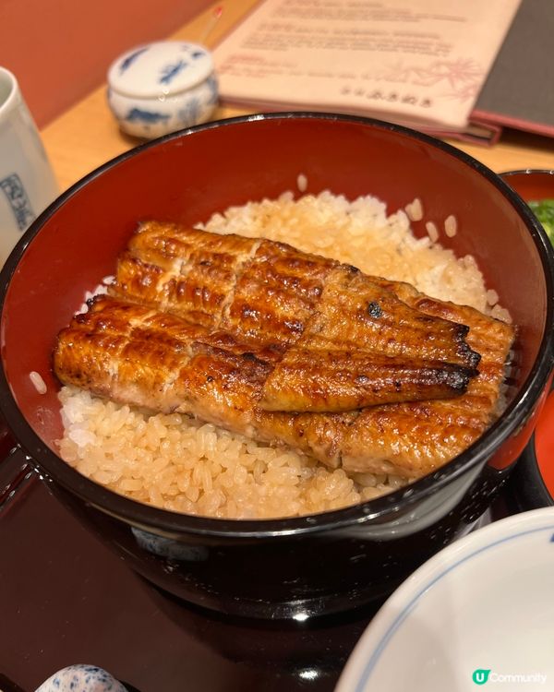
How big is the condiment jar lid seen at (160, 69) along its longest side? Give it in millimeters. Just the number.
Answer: 54
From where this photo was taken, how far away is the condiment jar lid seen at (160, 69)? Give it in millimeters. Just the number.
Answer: 488
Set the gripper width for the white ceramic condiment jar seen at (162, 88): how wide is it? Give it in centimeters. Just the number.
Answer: 5.7
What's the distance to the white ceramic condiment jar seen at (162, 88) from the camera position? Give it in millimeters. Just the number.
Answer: 478
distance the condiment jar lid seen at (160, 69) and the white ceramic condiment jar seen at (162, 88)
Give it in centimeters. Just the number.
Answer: 1.5
